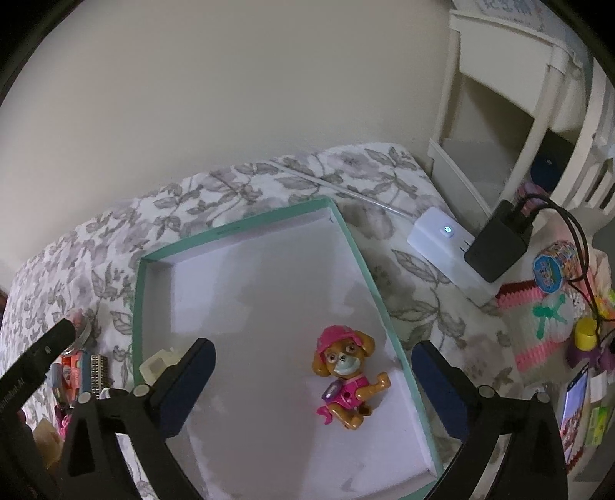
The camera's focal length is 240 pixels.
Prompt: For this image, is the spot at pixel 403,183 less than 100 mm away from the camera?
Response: no

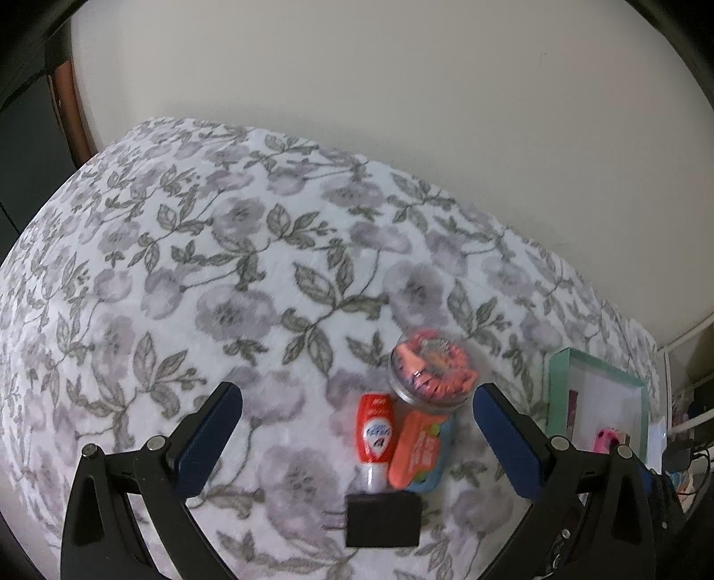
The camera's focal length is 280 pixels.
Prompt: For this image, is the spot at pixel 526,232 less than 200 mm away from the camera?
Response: no

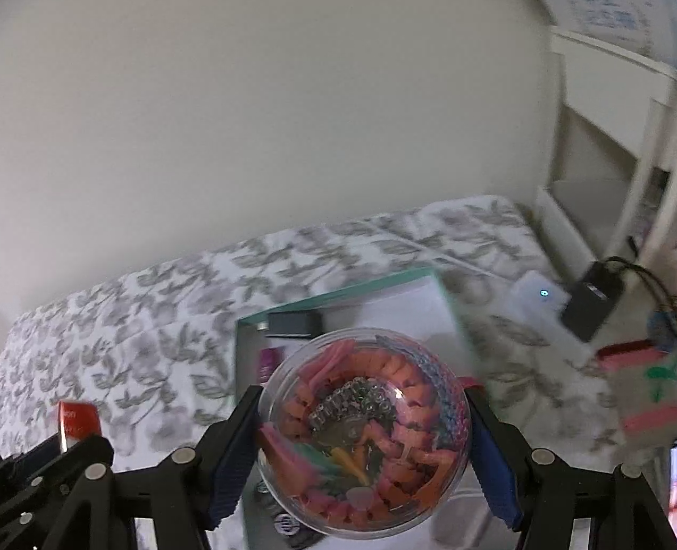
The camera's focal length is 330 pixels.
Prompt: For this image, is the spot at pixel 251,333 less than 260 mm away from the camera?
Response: no

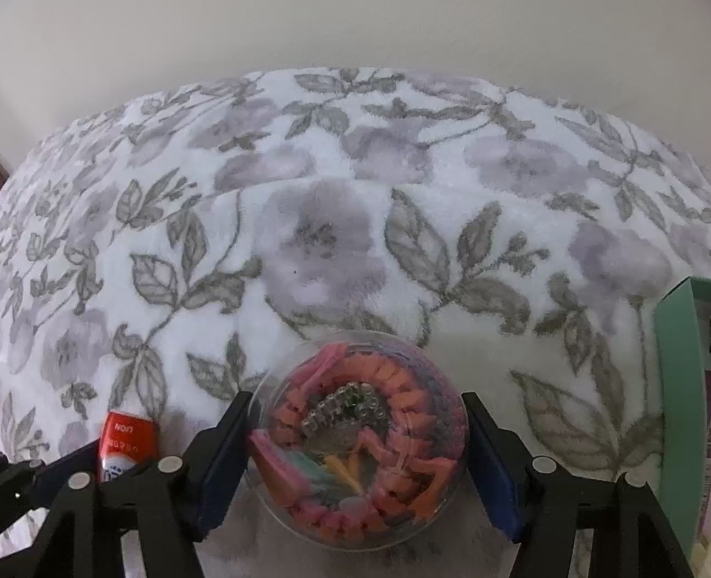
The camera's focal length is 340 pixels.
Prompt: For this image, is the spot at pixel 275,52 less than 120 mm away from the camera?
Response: no

